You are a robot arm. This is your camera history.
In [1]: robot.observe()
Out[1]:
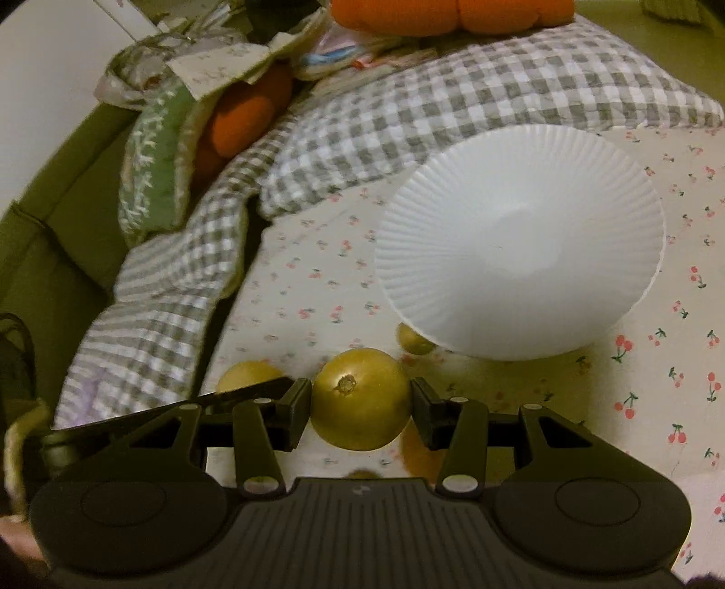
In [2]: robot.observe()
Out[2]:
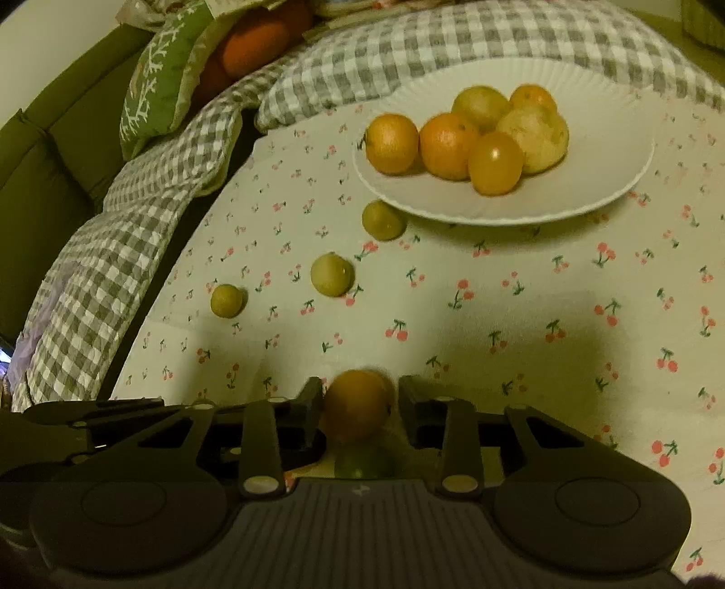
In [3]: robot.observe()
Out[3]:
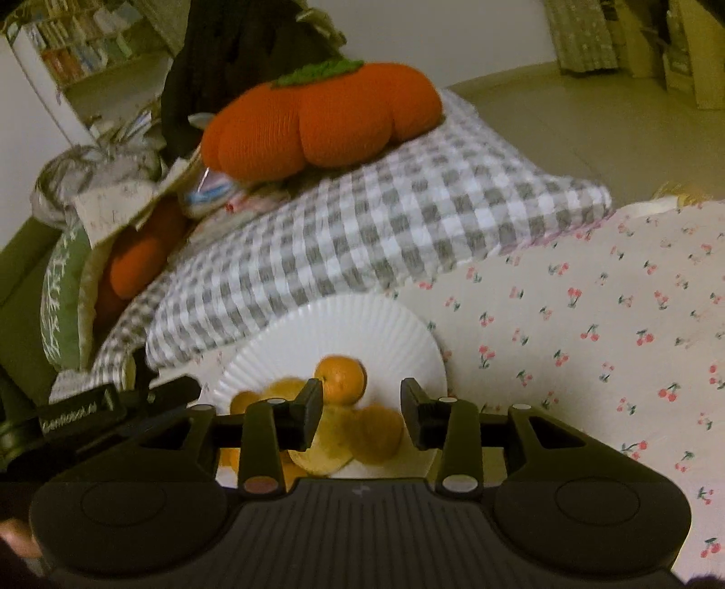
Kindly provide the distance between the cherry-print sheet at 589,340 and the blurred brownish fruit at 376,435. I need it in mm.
162
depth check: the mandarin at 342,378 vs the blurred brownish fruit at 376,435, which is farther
mandarin
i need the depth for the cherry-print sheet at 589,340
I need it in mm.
199
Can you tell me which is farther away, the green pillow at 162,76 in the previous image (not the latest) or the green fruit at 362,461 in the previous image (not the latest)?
green pillow
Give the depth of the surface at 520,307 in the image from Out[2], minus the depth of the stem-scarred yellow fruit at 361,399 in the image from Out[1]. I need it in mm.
32
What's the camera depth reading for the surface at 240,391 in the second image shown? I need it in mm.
214
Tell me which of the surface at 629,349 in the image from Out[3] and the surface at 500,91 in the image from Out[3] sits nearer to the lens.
surface at 629,349 in the image from Out[3]
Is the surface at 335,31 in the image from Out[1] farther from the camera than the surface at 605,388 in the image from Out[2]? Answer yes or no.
Yes
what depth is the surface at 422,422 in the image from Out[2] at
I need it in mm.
99
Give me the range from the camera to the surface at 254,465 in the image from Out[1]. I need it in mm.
63
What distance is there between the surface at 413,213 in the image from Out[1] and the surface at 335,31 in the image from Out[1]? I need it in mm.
458
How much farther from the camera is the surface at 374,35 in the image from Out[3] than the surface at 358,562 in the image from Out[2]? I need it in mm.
1500
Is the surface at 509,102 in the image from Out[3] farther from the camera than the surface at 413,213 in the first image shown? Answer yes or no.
Yes
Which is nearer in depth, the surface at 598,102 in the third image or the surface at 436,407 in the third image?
surface at 436,407 in the third image
